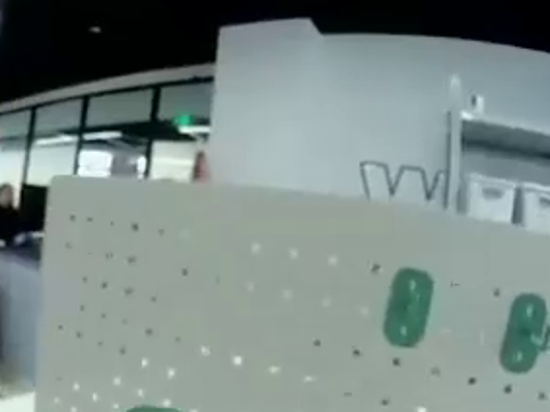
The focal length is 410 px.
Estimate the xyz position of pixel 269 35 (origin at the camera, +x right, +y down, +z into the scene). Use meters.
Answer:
(0.027, -1.299, 2.998)

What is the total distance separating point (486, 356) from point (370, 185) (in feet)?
8.614

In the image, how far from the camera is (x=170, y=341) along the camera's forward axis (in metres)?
0.285

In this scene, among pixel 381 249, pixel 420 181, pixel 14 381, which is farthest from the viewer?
pixel 420 181

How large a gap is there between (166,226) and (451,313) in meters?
0.205

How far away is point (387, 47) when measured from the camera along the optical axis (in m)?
2.802

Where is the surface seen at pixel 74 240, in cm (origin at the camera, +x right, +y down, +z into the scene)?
(-17.3, 2.8, 32.9)

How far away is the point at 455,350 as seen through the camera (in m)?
0.217

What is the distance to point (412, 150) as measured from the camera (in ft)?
8.815

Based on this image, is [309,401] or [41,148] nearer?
[309,401]

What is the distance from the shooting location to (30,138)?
15.433 ft

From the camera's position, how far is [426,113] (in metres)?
2.671

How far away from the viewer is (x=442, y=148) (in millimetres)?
2613

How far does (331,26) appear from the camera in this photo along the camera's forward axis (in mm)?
2892

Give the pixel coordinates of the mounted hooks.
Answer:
[523,335]

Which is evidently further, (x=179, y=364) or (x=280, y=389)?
(x=179, y=364)

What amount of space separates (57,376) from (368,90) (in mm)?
2840

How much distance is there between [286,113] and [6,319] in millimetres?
2365
